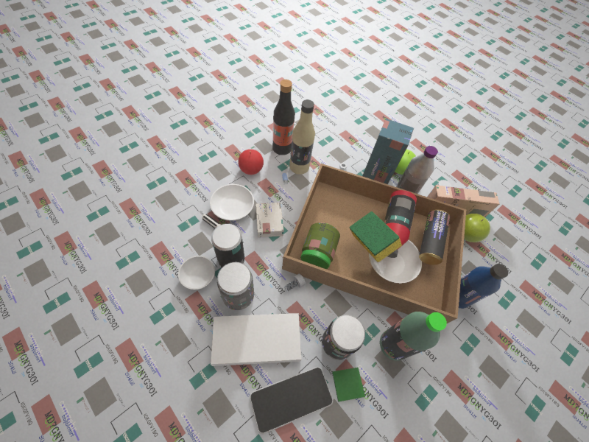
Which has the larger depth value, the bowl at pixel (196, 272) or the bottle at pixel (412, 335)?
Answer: the bowl
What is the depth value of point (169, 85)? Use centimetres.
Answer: 111.9 cm
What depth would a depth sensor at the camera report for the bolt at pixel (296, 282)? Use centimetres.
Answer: 76.8 cm
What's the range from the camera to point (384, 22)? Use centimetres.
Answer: 143.6 cm
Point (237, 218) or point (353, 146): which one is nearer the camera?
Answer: point (237, 218)
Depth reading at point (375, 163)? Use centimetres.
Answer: 87.8 cm
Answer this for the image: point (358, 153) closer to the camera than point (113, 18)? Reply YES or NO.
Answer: YES
